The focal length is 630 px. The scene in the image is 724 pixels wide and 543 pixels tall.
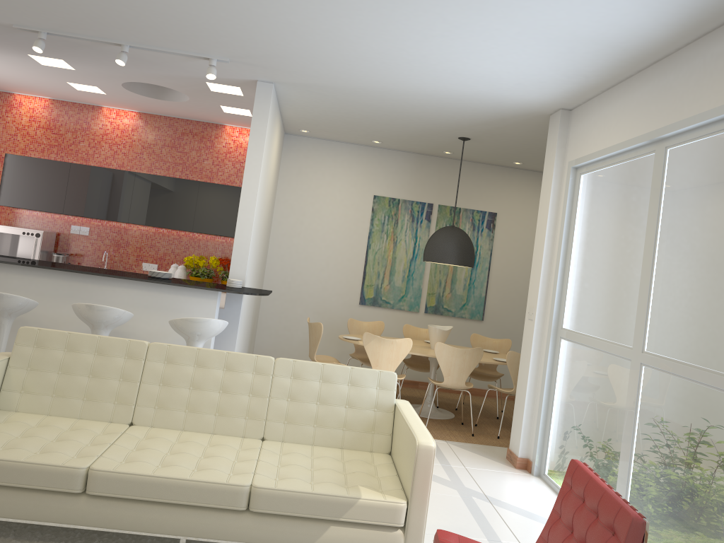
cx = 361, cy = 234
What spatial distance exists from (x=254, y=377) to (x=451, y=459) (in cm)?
239

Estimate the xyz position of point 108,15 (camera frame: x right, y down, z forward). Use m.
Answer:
(-1.94, -1.67, 4.78)

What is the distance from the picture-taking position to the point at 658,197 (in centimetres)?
404

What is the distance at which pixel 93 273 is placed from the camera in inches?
202

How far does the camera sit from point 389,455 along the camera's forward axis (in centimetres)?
380

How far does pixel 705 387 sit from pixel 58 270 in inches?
184

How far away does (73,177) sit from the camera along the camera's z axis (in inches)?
312

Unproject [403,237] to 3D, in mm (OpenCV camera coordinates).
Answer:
(566, 46, 8559)

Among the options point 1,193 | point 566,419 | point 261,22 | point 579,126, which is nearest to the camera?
point 261,22

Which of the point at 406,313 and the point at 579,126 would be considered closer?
the point at 579,126

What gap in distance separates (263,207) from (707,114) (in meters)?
4.44

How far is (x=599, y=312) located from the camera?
15.3ft

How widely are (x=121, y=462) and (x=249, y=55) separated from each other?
3.42m

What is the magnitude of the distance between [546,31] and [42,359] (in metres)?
3.71

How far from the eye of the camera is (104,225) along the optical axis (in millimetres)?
8271

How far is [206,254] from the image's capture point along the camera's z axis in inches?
329

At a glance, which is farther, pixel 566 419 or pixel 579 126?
pixel 579 126

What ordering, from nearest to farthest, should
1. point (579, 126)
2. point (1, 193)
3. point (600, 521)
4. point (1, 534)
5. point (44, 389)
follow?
point (600, 521), point (1, 534), point (44, 389), point (579, 126), point (1, 193)

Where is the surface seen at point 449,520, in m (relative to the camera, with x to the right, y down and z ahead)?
(0.57, 1.86, 4.08)

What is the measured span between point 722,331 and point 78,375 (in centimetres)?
364

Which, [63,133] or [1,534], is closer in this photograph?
[1,534]

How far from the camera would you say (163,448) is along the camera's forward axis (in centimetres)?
342

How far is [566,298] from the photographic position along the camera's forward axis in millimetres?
5277
